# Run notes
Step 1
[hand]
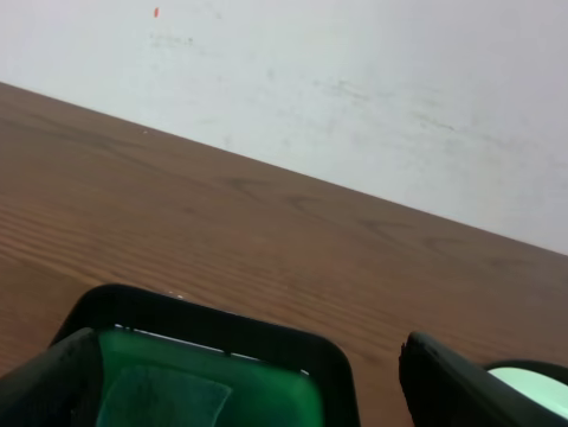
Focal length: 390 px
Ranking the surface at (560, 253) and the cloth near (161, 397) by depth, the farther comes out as the surface at (560, 253).
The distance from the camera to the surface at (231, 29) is 20.2 inches.
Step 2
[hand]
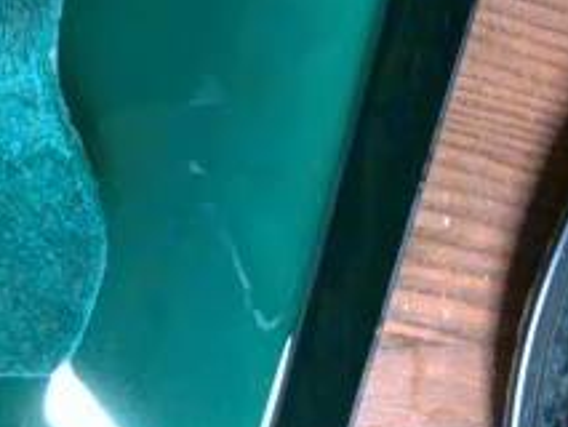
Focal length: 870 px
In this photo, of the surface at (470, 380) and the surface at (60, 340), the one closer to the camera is the surface at (60, 340).
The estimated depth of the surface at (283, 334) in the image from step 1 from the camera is 10.9 inches.
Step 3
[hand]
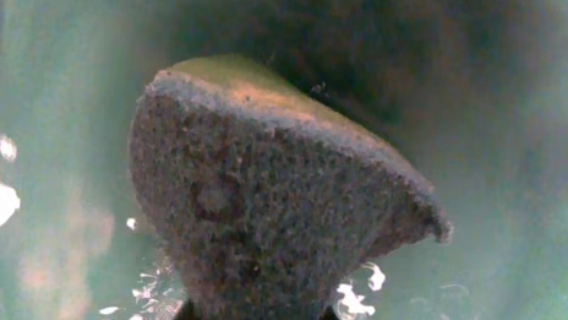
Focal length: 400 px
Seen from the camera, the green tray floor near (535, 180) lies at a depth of 4.0 inches.
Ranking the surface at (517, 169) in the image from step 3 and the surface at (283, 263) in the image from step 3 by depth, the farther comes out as the surface at (517, 169) in the image from step 3.
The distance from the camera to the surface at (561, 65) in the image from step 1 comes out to 21.2 inches.
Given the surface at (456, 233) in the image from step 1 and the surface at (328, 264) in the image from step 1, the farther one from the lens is the surface at (456, 233) in the image from step 1.
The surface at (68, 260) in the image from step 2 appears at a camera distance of 7.7 inches.
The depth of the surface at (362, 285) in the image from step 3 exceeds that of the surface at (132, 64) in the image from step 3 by 0.9 inches.
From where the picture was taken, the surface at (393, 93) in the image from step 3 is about 3.7 inches away.
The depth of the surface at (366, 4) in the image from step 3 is 3.4 inches.
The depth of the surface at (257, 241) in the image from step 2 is 9.2 inches.
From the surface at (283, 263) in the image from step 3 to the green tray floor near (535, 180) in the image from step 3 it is 2.8 inches.
